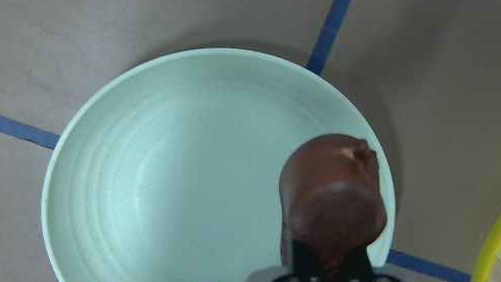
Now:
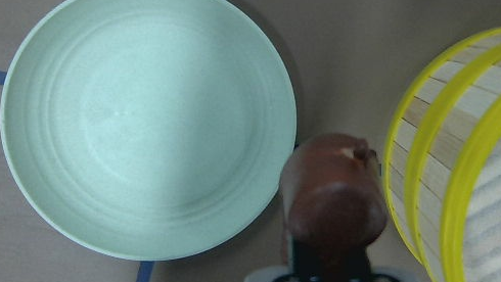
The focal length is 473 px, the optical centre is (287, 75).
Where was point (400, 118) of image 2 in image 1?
out of view
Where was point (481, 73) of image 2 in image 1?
out of view
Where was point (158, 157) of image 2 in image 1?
[219, 246]
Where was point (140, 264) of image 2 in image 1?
out of view
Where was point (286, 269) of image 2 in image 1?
on the gripper
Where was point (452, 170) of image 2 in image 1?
out of view
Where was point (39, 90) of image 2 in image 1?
[89, 161]
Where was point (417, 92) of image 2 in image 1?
out of view
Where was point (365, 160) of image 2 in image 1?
on the gripper
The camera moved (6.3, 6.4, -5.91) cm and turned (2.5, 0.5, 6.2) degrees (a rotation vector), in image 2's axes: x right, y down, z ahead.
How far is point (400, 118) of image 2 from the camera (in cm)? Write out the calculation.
Match in image 1: out of view, so can't triangulate
Depth ≈ 35.5 cm
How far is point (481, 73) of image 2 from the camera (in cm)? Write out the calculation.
Match in image 1: out of view, so can't triangulate
Depth ≈ 29.1 cm
